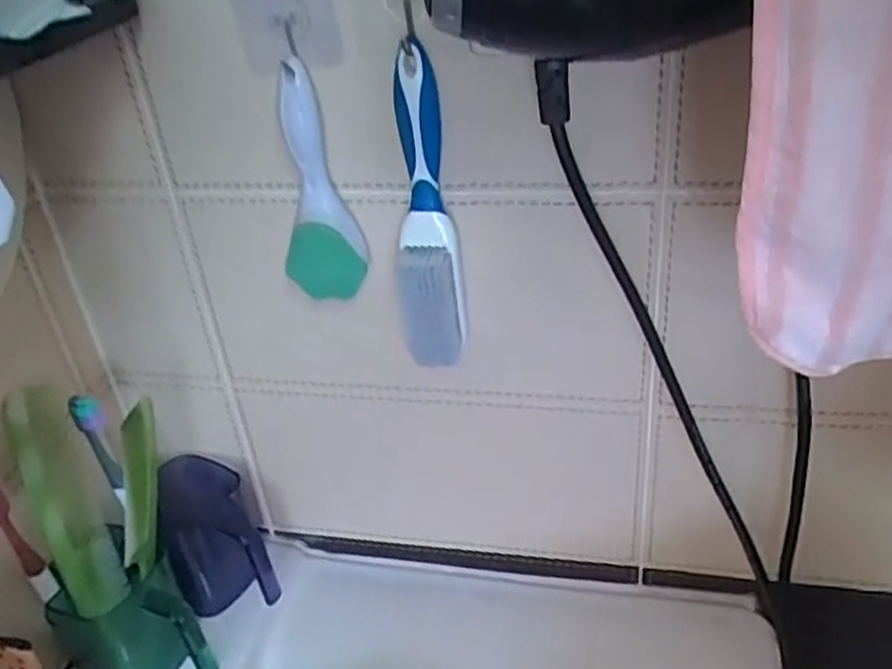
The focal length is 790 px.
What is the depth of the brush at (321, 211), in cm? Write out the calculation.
Edge pixels: (300, 58), (310, 296)
Actual span parallel to the image plane ≈ 13.9 cm
Span in the image = √((310 - 300)² + (296 - 58)²) = 238 px
Depth = focal length × actual span / span in the image = 790 × 13.9 / 238 = 46.1 cm
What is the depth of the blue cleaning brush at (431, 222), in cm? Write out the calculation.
Edge pixels: (401, 39), (439, 365)
Actual span parallel to the image plane ≈ 18.4 cm
Span in the image = √((439 - 401)² + (365 - 39)²) = 328 px
Depth = focal length × actual span / span in the image = 790 × 18.4 / 328 = 44.3 cm
